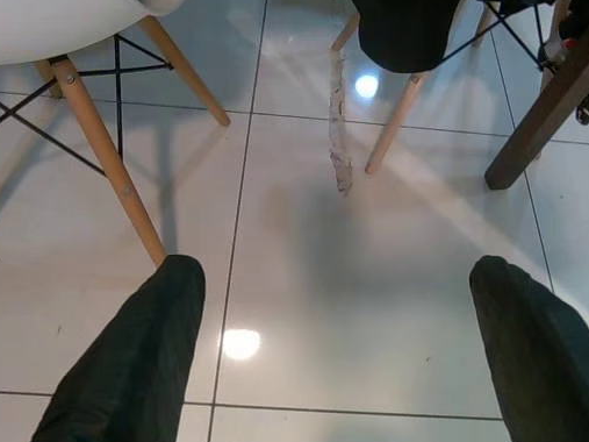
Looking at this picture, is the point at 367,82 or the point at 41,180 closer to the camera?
the point at 41,180

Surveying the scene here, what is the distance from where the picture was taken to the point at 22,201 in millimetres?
798

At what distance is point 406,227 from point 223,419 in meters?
0.432

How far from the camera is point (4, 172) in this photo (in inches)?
32.33

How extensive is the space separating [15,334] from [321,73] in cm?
72.3

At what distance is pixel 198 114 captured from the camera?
91.4cm

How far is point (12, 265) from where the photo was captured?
2.440 ft

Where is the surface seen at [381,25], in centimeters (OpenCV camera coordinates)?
(11.8, -26.3, 63.3)

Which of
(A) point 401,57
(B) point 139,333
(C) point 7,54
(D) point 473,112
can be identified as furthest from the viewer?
(D) point 473,112

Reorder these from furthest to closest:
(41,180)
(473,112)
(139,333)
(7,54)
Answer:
(473,112), (41,180), (7,54), (139,333)

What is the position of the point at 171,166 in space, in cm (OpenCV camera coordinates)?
(-22.0, -9.7, 85.3)

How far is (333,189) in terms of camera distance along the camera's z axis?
860mm

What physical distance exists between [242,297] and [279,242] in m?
0.113

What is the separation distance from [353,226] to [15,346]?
0.550 m

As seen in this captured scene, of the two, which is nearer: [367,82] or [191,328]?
[191,328]

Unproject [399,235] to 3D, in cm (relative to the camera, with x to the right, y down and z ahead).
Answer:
(18.3, 2.5, 82.7)

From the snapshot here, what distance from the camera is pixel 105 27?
0.387 m

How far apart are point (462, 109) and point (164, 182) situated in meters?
0.614

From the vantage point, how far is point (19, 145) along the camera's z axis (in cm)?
84.9

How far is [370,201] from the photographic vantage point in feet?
2.797

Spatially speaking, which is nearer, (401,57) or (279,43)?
(401,57)

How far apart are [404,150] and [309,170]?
19.3 cm

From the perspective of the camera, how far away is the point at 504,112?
974 millimetres
